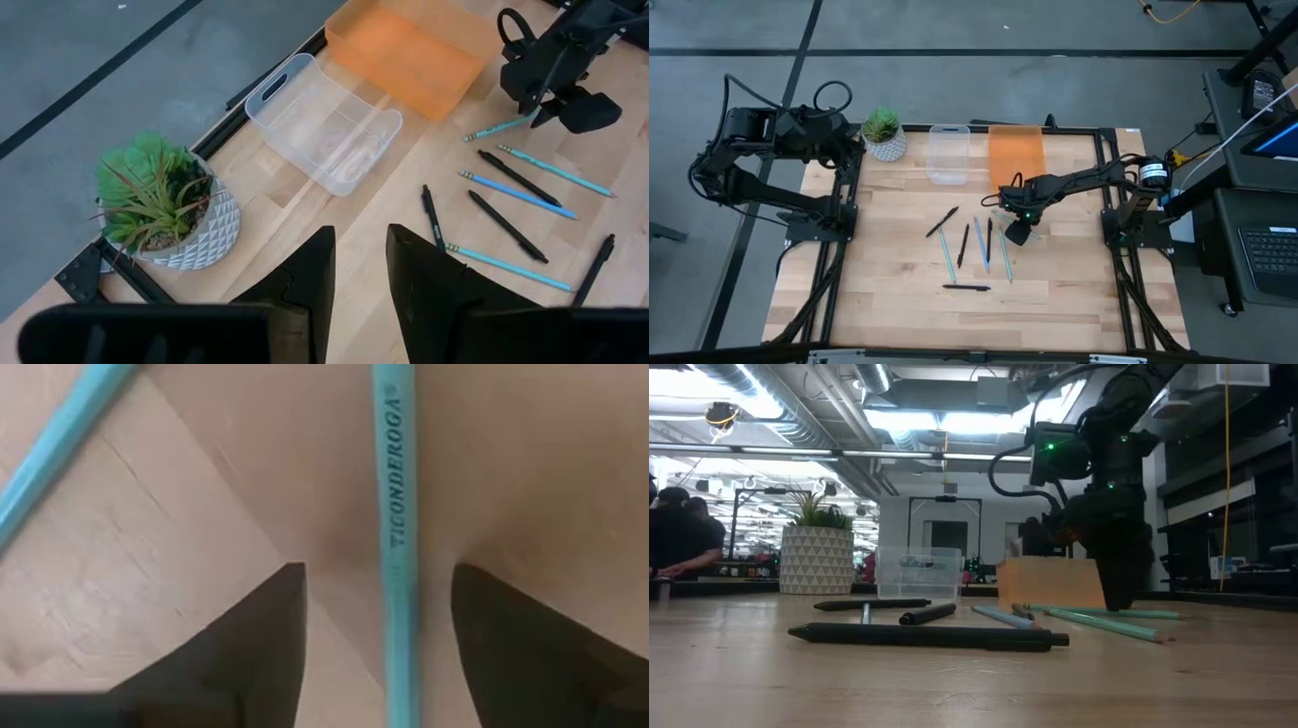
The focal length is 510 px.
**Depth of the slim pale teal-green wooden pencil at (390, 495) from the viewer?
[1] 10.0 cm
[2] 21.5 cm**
1

